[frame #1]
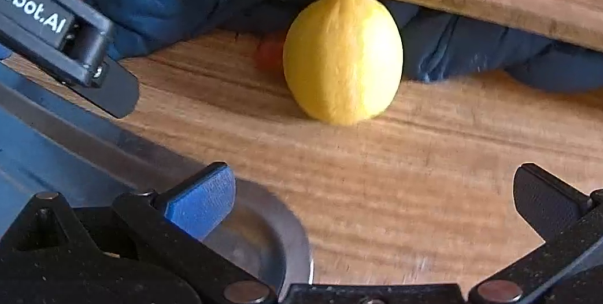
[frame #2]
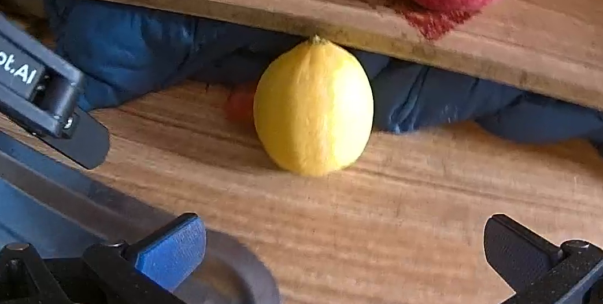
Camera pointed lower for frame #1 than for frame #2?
yes
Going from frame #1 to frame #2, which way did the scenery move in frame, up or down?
down
